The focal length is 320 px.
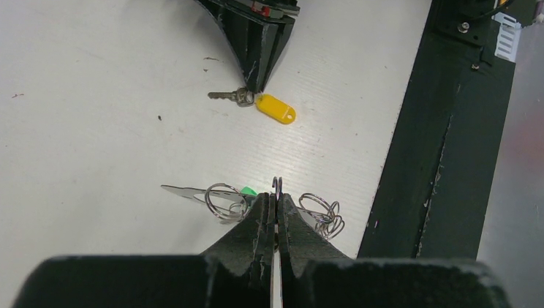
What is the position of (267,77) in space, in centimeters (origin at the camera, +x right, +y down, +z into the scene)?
(-0.4, -8.4, 35.5)

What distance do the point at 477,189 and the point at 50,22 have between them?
1.772 feet

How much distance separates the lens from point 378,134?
370mm

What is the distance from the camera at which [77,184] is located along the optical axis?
33.7 centimetres

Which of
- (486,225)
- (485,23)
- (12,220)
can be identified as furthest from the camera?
(485,23)

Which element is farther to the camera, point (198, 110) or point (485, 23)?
point (485, 23)

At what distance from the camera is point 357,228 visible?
1.117 ft

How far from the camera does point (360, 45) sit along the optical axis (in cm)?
39.9

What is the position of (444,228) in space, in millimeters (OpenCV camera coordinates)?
(193, 83, 346)

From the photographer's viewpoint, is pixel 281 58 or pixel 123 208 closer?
pixel 123 208

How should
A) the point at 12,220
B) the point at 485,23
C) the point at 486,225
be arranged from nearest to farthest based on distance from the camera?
1. the point at 12,220
2. the point at 486,225
3. the point at 485,23

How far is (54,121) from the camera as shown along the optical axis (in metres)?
0.35

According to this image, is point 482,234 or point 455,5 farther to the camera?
point 455,5

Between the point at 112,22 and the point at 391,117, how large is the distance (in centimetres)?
35.4

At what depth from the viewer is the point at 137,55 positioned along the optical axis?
0.38 m

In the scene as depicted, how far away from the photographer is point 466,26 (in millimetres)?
403

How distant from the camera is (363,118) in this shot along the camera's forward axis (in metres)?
0.37

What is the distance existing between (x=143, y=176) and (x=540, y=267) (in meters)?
0.45

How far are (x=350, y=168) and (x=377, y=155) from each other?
3.7 centimetres

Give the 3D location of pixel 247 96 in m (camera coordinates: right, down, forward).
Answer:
(-0.028, -0.067, 0.372)

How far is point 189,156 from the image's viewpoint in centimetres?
35.1

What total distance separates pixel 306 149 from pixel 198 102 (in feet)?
0.44

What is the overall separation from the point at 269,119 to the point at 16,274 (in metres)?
0.30
